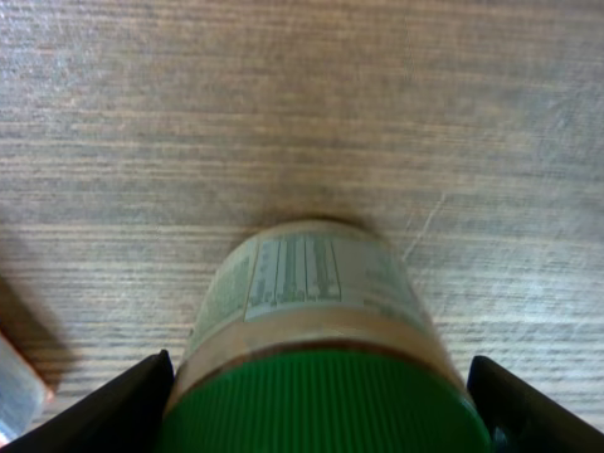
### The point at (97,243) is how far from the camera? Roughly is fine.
I'd say 129 millimeters.

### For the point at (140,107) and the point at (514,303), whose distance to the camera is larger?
The point at (514,303), by depth.

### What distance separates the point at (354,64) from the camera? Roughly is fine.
109 millimeters or so.

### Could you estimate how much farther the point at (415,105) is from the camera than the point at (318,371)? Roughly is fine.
It's 47 millimeters farther away.

